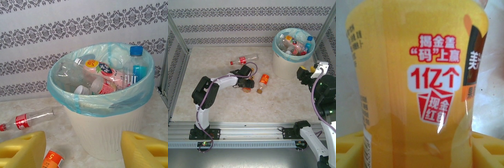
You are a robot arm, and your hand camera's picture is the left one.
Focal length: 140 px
Operator: sideways offset the bin seen at (x=103, y=133) vs gripper
A. right by 55 millimeters
B. left by 55 millimeters
Robot: A
